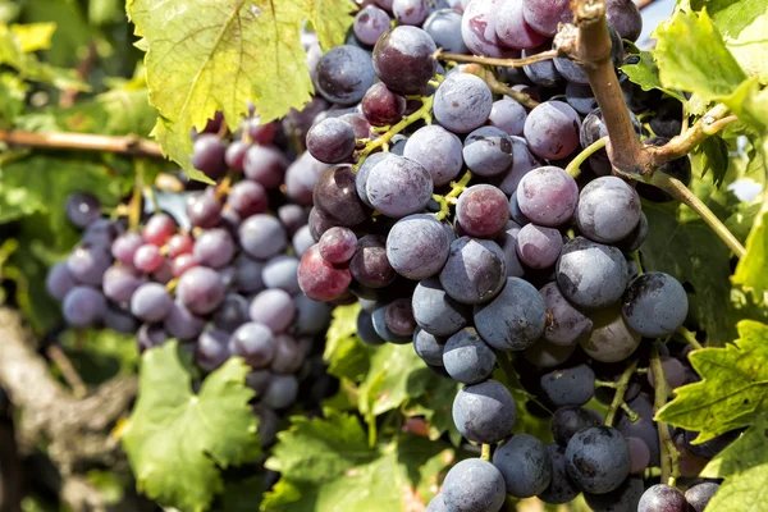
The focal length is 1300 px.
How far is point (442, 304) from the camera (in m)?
0.311
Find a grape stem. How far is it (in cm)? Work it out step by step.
Pixel: (661, 425)
Endpoints: (654, 344), (672, 485)
Size in the image = √((672 - 654)² + (485 - 344)²) = 142 px
True size ≈ 3.5 cm
Distance from the camera = focal length · true size / size in the image = 1300 · 3.5 / 142 = 32.0 cm
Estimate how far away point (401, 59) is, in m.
0.324
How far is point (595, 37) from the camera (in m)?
0.273
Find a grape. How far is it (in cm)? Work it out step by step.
Pixel: (512, 316)
Endpoints: (487, 342), (538, 292)
Size in the image = √((538 - 487)² + (342 - 292)²) = 71 px
True size ≈ 1.7 cm
Distance from the camera = focal length · true size / size in the image = 1300 · 1.7 / 71 = 31.1 cm
